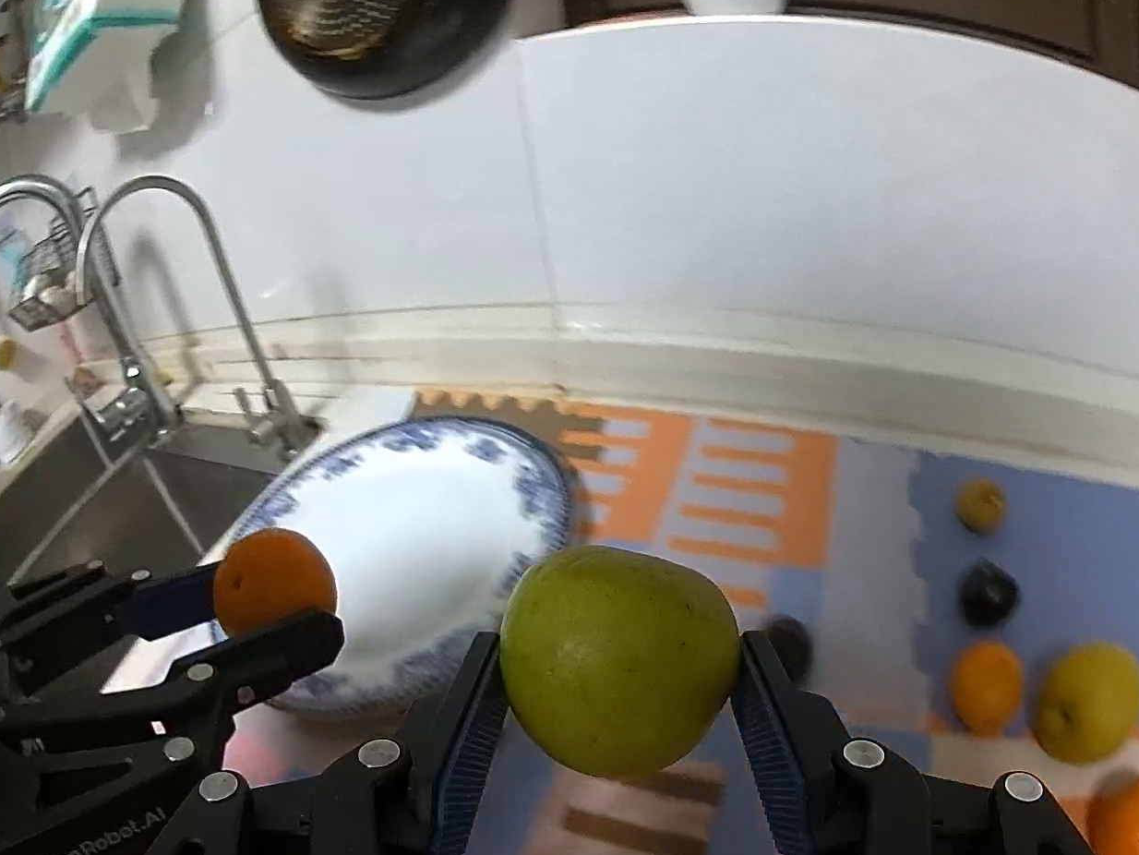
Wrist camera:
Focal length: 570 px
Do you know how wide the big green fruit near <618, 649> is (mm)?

about 43 mm

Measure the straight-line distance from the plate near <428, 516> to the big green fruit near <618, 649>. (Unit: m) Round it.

about 0.24 m

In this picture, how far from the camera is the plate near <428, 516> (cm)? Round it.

about 31 cm

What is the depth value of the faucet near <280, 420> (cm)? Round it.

about 39 cm

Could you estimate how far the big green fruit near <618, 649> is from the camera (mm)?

about 93 mm

